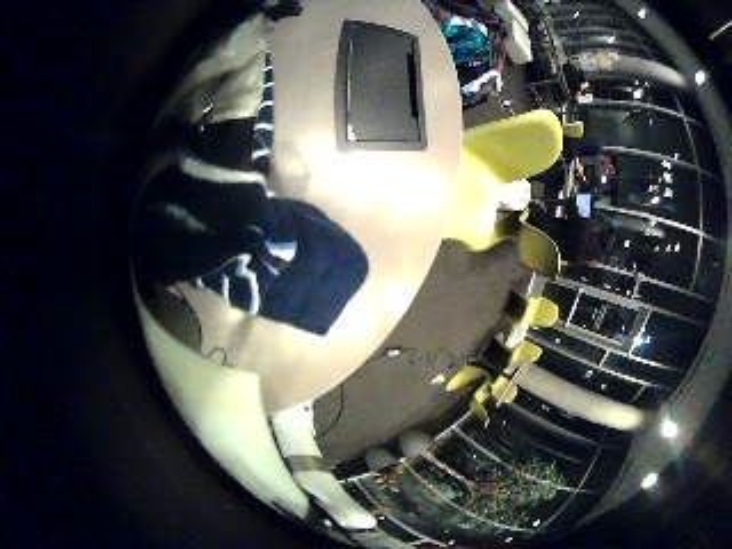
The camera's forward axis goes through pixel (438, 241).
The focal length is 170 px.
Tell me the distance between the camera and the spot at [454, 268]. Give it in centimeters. 151 cm
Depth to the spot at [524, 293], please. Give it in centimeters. 314 cm
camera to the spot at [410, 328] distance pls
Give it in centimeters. 131 cm
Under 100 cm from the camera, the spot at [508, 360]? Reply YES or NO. NO
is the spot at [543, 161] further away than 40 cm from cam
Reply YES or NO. YES
